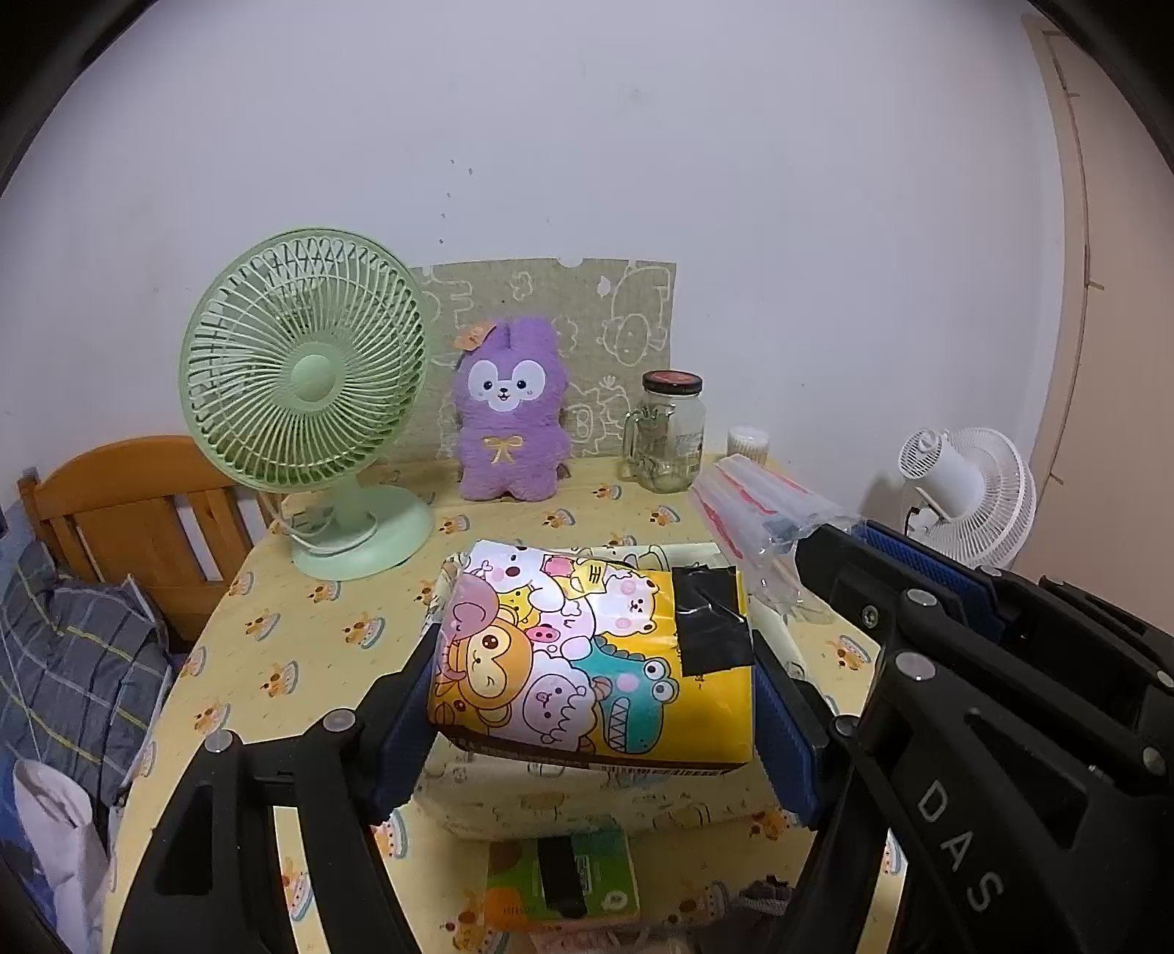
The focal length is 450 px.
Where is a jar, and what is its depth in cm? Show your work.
Location: (670, 430)
Opposite edges: (623, 428), (704, 434)
Size in pixels = √((704 − 623)² + (434 − 428)²) = 81 px
Real size ≈ 9.9 cm
Depth = focal length × real size / size in pixels = 450 × 9.9 / 81 = 55.0 cm
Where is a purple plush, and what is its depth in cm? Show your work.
Location: (511, 412)
Opposite edges: (458, 412), (561, 407)
Size in pixels = √((561 − 458)² + (412 − 407)²) = 103 px
Real size ≈ 12.3 cm
Depth = focal length × real size / size in pixels = 450 × 12.3 / 103 = 53.7 cm
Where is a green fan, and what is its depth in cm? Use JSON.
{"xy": [309, 382], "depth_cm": 26.9}
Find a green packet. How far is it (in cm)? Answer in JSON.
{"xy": [562, 878], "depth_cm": 16.2}
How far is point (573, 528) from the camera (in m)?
0.486
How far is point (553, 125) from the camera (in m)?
0.407
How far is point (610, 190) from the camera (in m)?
0.464
